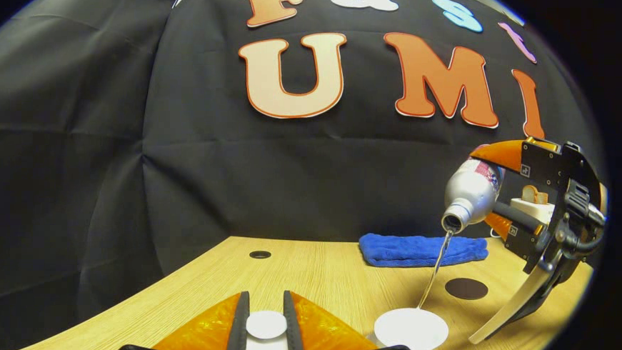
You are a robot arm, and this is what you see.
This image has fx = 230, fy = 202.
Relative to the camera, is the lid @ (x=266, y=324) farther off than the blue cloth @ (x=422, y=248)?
No.

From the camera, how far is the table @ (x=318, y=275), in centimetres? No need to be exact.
43 cm.

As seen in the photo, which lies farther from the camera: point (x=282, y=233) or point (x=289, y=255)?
Point (x=282, y=233).

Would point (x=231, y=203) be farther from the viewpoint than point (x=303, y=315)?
Yes.

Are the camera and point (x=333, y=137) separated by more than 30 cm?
Yes.

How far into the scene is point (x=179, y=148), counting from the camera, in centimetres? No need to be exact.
61 cm.

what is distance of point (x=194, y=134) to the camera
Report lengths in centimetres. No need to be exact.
62 cm.

